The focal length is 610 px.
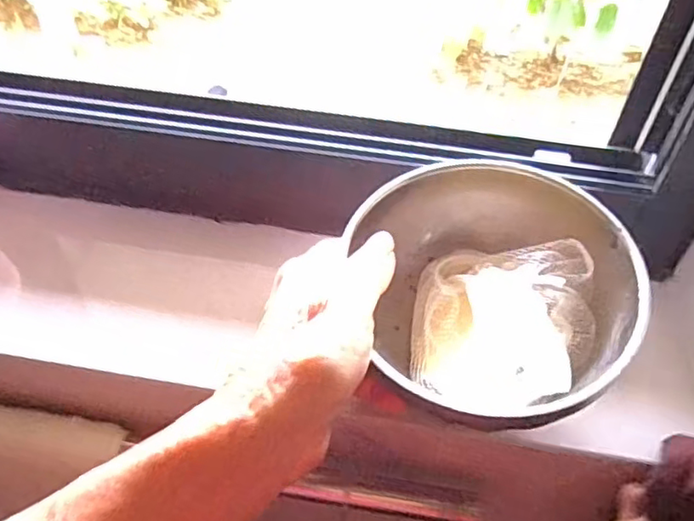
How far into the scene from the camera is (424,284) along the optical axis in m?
0.31

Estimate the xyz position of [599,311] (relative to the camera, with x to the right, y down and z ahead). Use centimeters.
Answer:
(12.1, 2.4, 29.4)

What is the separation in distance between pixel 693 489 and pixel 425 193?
0.581 ft

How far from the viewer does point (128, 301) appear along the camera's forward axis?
0.53 m

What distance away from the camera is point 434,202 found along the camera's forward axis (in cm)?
31.7

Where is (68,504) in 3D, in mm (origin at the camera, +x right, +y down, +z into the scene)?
(-90, 79, 199)

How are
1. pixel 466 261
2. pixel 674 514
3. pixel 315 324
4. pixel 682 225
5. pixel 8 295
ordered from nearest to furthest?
1. pixel 315 324
2. pixel 674 514
3. pixel 466 261
4. pixel 682 225
5. pixel 8 295

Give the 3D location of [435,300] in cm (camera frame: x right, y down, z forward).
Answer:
(4.4, 2.0, 30.3)

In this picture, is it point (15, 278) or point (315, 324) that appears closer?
point (315, 324)

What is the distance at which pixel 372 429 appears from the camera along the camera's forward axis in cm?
32.7

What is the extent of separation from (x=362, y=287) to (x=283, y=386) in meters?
0.07

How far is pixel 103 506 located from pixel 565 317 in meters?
0.21

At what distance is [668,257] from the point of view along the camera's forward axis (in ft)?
1.22

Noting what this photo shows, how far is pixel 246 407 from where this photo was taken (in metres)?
0.21

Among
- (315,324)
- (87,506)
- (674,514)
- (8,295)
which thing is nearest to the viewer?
(87,506)

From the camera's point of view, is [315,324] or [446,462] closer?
[315,324]

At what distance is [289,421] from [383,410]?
0.402 ft

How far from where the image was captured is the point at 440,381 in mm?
264

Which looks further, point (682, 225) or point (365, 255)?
point (682, 225)

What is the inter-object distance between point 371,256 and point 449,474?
0.14 meters

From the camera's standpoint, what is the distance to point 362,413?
0.32m

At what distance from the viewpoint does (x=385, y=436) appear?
329 mm
